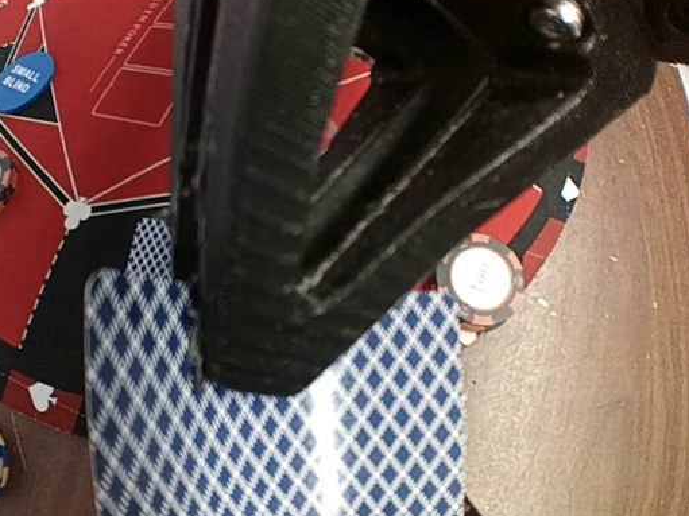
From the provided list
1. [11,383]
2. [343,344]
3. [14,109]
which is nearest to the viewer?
[343,344]

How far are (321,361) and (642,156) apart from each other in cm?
25.9

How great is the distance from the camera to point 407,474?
0.210 ft

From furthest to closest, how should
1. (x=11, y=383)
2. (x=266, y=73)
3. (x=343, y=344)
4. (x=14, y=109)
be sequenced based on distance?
(x=14, y=109) → (x=11, y=383) → (x=343, y=344) → (x=266, y=73)

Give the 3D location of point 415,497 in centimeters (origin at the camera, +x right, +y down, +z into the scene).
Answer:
(1.1, 3.7, 6.4)

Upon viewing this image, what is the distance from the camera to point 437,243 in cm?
5.9

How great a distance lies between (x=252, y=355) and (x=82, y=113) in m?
0.226

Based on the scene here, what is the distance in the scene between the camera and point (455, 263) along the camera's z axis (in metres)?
0.183

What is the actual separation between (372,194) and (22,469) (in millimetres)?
201

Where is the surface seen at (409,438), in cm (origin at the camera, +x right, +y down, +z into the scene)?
(1.0, 2.7, 6.5)

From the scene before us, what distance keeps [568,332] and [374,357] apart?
15.9 centimetres

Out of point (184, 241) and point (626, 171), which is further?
point (626, 171)

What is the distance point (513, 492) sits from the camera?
16.4cm

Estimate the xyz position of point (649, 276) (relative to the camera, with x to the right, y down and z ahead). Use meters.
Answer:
(0.160, 0.008, 0.201)

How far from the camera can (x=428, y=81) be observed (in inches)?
2.58

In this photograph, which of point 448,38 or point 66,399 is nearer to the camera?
point 448,38

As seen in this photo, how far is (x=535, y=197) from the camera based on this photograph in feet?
0.686

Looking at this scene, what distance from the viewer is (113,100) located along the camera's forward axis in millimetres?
217

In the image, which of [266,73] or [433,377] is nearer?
[266,73]

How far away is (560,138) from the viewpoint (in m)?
0.056

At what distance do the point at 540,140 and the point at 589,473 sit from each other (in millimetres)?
178

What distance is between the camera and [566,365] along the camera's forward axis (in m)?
0.183

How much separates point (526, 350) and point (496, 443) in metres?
0.042
